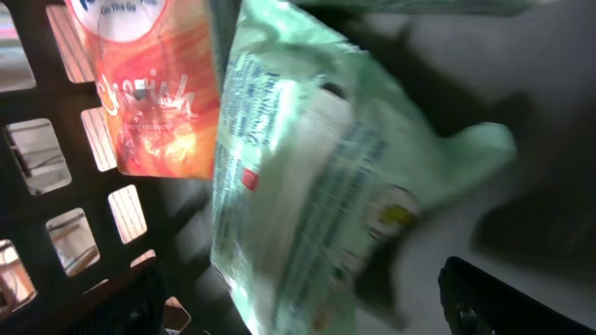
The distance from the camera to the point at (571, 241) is 9.9 centimeters.
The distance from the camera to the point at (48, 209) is 10.7 centimeters.
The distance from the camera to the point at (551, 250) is 10.3 centimeters.
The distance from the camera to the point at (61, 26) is 10.4 centimeters.
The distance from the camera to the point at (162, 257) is 15.4 centimeters.
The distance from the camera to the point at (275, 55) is 7.8 centimeters.
